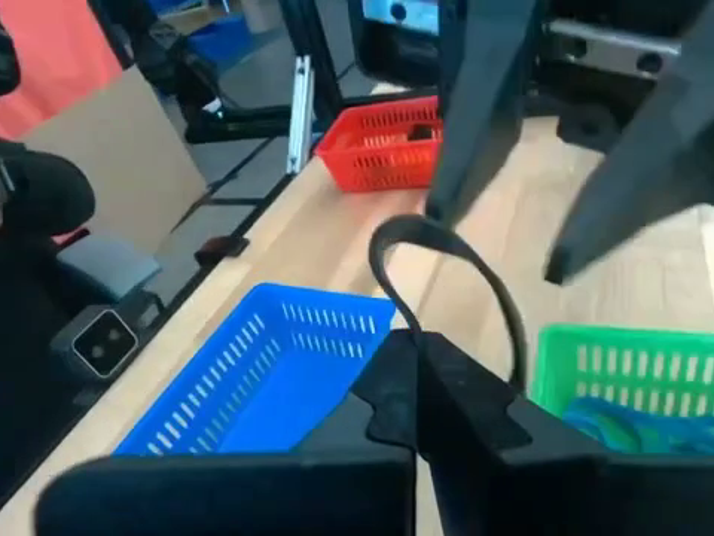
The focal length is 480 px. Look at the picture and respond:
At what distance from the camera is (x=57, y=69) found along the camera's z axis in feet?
6.389

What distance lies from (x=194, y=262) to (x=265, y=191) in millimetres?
2040

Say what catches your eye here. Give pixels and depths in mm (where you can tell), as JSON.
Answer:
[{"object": "black rubber band", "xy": [454, 268]}, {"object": "blue basket", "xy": [253, 371], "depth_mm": 338}]

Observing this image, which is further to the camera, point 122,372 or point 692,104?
point 122,372

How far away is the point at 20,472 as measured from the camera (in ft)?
1.137

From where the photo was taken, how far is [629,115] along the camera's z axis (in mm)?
142

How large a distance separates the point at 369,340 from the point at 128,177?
2235 millimetres

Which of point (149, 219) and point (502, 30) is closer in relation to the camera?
point (502, 30)

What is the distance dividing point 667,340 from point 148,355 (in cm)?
37.6

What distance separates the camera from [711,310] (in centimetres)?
29.2

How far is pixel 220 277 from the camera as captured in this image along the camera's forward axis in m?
0.471

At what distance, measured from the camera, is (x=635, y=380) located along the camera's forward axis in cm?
24.1

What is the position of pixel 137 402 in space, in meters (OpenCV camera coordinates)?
(-0.167, 0.102, 0.369)

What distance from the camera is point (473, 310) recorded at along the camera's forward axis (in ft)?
1.142

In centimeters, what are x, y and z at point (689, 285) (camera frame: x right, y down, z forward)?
(22.2, 1.1, 31.2)

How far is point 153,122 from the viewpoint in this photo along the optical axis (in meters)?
2.417

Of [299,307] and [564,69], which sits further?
[299,307]

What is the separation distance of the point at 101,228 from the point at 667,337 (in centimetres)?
223.9
